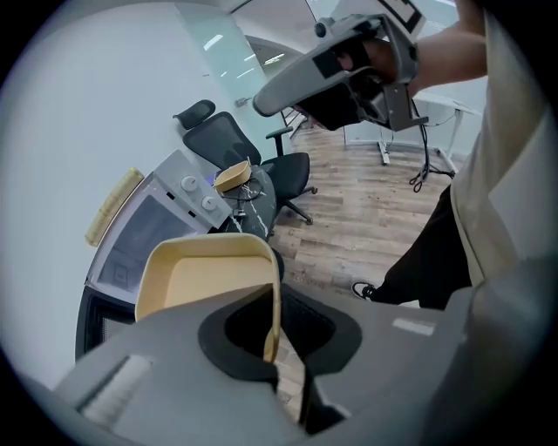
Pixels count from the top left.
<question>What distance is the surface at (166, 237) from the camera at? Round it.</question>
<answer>42 cm</answer>
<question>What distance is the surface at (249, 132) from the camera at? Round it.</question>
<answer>126 cm</answer>
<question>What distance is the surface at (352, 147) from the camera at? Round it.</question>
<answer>154 cm</answer>
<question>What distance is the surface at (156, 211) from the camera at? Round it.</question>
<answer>41 cm</answer>
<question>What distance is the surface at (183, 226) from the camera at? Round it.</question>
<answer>40 cm</answer>
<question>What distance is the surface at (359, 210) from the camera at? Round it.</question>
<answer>103 cm</answer>
